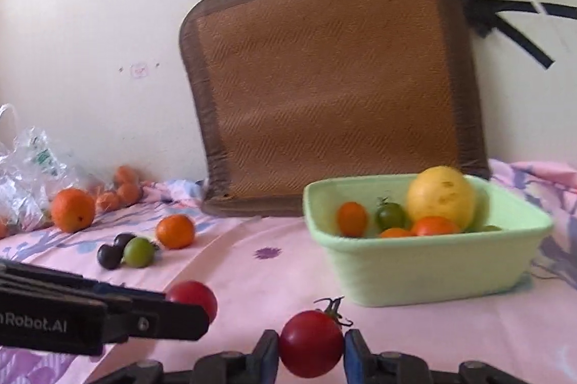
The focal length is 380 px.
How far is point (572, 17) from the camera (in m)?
0.348
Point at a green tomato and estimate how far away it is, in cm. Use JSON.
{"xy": [140, 251], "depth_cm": 33.0}
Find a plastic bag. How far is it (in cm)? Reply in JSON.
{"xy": [1, 198], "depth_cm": 48.9}
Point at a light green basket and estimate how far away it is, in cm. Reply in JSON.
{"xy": [413, 269], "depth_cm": 22.7}
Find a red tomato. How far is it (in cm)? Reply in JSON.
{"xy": [194, 292], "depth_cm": 19.4}
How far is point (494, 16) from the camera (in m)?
0.379
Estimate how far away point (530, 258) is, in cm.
23.2
